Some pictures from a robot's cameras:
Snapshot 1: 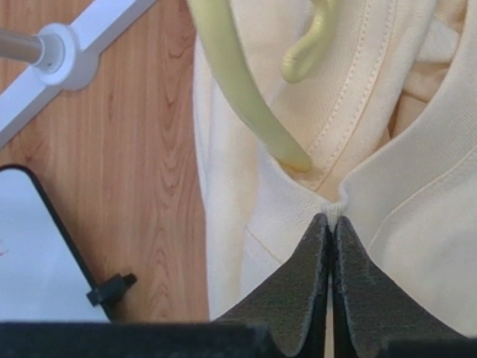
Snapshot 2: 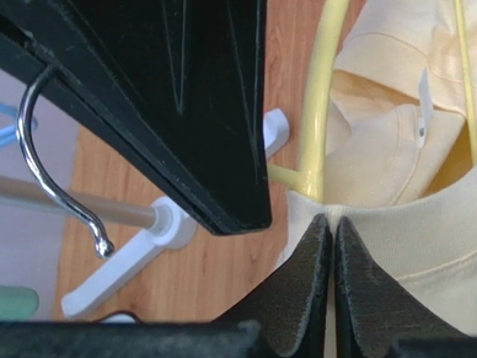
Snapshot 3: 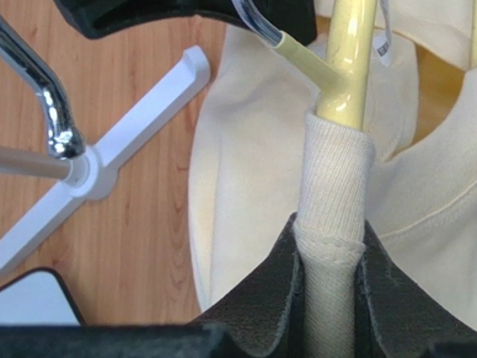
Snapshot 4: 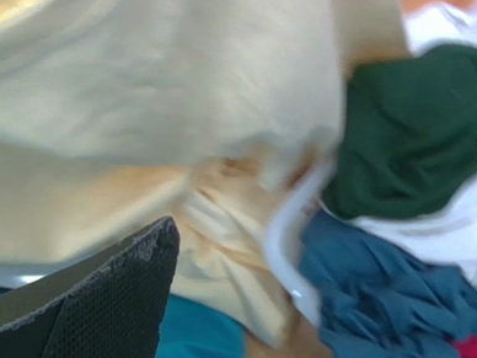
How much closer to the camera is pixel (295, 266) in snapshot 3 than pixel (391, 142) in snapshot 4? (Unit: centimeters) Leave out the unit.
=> 26.0
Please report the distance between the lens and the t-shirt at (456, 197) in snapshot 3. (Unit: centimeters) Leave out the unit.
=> 17.3
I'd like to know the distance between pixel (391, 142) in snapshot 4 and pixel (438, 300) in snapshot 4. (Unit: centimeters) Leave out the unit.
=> 11.8
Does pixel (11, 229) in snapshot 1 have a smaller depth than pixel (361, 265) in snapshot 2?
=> no
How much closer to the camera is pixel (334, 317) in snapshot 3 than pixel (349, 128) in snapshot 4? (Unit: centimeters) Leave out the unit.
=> 27.9
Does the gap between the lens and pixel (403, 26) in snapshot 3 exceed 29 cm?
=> no
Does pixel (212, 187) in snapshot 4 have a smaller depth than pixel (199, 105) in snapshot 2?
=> no
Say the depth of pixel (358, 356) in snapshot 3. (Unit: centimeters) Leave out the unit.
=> 9.4
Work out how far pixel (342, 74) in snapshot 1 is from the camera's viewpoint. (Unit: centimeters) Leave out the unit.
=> 16.7
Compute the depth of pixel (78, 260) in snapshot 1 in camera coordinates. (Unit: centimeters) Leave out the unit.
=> 49.3
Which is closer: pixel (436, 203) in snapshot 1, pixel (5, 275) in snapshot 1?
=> pixel (436, 203) in snapshot 1
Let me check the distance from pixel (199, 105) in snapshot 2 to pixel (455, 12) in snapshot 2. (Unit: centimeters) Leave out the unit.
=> 18.1
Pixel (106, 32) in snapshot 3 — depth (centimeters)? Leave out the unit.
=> 18.6
